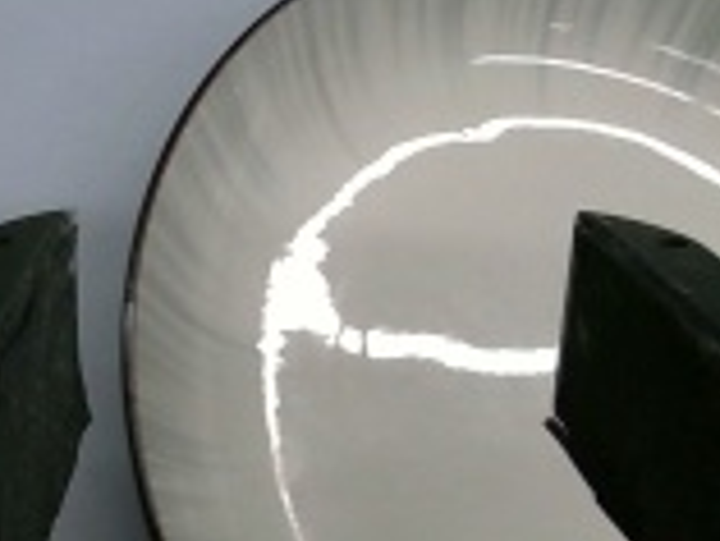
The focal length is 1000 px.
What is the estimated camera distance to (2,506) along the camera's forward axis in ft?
0.250

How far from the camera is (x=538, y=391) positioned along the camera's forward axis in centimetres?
18.3

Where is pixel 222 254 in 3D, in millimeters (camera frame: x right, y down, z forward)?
(-23, -3, 165)

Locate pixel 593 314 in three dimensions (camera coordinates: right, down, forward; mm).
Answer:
(24, 5, 107)

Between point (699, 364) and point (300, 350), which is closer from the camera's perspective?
point (699, 364)

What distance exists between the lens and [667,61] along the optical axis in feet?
0.698

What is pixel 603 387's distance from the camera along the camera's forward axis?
105mm

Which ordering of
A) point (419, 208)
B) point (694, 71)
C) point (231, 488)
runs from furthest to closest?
point (694, 71)
point (419, 208)
point (231, 488)

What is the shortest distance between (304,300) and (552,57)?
0.076m

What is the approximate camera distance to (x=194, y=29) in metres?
0.195

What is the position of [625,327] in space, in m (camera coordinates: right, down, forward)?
(0.026, 0.006, 0.100)

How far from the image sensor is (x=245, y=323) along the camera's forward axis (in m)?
0.168

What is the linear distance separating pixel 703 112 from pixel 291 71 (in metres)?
0.093

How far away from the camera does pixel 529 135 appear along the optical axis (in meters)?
0.206

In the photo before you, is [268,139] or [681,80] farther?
[681,80]

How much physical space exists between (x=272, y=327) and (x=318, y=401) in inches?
0.58

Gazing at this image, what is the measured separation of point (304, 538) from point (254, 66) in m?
0.078

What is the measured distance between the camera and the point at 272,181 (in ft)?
0.574

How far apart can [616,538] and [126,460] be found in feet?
0.278

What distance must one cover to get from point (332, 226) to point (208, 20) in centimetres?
5.1

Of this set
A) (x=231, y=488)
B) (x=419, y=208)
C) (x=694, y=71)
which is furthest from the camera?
(x=694, y=71)

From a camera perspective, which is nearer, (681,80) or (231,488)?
(231,488)

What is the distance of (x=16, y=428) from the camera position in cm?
8.1
